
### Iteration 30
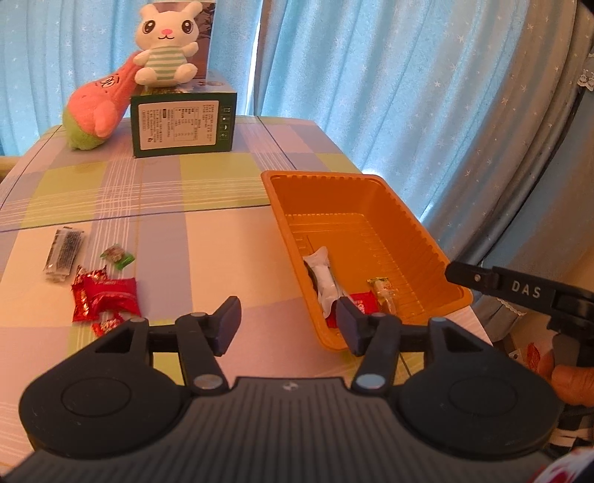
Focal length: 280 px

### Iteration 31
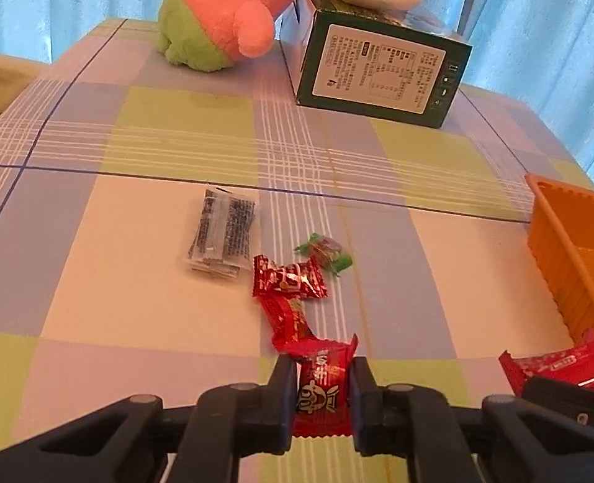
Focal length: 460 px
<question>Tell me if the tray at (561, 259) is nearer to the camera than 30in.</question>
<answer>Yes.</answer>
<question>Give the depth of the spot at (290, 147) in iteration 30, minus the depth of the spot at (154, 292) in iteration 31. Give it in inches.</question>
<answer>11.7in.</answer>
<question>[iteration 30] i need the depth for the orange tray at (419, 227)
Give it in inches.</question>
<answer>Approximately 14.6in.</answer>
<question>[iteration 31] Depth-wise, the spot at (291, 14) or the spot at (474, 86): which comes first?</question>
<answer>The spot at (291, 14).</answer>
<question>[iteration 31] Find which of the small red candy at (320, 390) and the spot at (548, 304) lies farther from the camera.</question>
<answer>The spot at (548, 304).</answer>
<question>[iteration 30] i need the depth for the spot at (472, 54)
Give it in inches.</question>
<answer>Approximately 24.3in.</answer>
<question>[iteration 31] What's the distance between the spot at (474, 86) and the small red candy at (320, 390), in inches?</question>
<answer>Approximately 34.9in.</answer>
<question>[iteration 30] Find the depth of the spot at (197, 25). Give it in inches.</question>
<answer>Approximately 17.0in.</answer>
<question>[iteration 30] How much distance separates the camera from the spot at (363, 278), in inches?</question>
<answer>Approximately 14.5in.</answer>
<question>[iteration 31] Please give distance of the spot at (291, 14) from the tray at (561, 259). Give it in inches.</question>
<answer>Approximately 21.3in.</answer>
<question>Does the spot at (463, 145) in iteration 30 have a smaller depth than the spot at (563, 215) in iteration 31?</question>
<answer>No.</answer>
